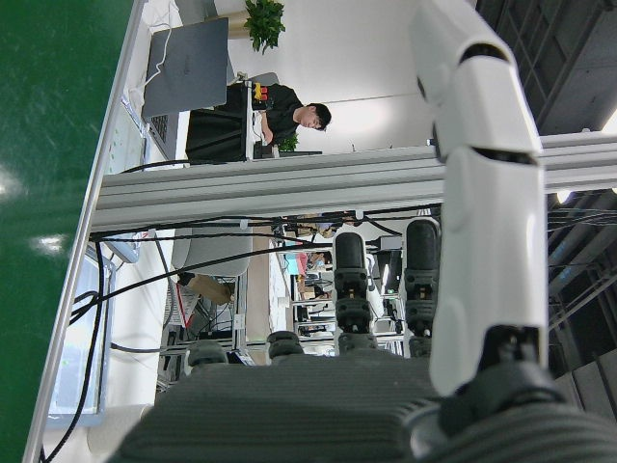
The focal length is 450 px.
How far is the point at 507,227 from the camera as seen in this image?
0.101 m

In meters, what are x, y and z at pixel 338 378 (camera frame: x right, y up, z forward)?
(0.011, -0.054, 0.167)

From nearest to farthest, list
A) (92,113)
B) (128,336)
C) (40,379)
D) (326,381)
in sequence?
(326,381) < (40,379) < (92,113) < (128,336)

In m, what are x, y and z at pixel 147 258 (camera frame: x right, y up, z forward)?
(-0.415, -0.060, 1.149)

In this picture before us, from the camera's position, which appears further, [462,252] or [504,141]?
[504,141]

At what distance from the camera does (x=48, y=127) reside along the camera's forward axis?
0.300 m

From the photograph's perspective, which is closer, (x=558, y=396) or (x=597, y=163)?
(x=558, y=396)

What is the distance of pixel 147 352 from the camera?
1046 millimetres

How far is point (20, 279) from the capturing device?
25.8 cm

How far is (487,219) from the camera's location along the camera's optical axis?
3.99 inches

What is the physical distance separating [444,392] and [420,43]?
135mm

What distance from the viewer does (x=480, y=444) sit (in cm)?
7.5

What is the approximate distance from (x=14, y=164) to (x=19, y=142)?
15 millimetres

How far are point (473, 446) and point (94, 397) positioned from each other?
879 millimetres

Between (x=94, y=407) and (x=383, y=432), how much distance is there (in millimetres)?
840

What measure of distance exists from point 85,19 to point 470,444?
0.414 meters

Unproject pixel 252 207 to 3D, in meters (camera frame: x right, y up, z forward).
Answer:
(-0.065, 0.030, 0.501)

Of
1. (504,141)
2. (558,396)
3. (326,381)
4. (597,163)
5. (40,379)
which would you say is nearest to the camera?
(558,396)

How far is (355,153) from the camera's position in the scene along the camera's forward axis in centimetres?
51.0

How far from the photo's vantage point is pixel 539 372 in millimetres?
89

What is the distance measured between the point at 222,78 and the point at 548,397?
1243mm

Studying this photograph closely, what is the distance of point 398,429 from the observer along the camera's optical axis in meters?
0.108

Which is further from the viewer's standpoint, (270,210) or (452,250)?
(270,210)
